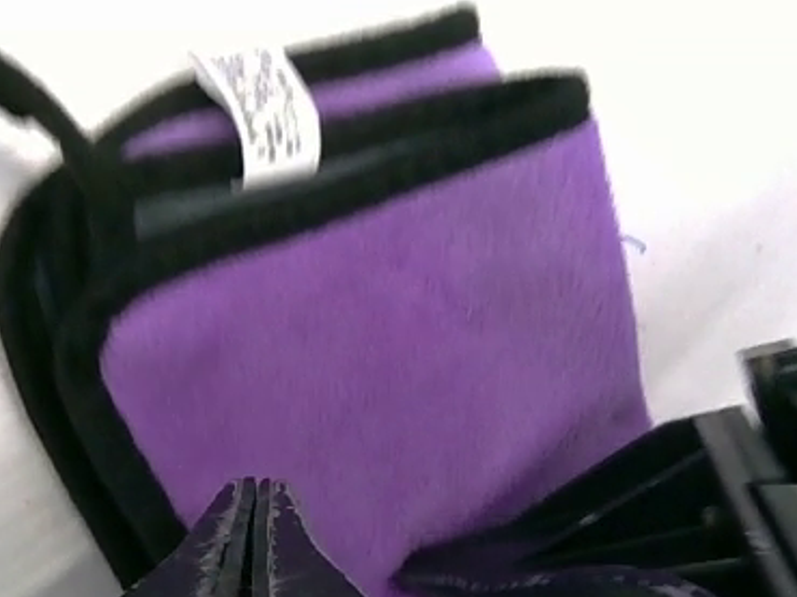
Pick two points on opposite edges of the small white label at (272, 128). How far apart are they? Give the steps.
Real size ≈ 3.2 cm
Edges: (239, 51), (293, 176)
Apparent size = √((293 - 239)² + (176 - 51)²) = 136 px
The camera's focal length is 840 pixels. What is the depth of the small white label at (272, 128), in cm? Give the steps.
Depth = focal length × real size / apparent size = 840 × 3.2 / 136 = 19.8 cm
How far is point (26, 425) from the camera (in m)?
0.177
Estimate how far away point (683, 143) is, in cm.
28.9
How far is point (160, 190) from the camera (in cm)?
18.5
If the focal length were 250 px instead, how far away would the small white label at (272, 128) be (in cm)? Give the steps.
Depth = focal length × real size / apparent size = 250 × 3.2 / 136 = 5.9 cm
